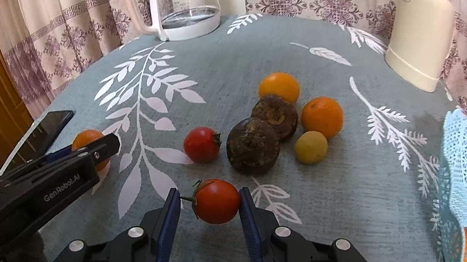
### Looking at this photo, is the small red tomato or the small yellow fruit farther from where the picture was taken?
small yellow fruit

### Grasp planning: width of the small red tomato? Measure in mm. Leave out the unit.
30

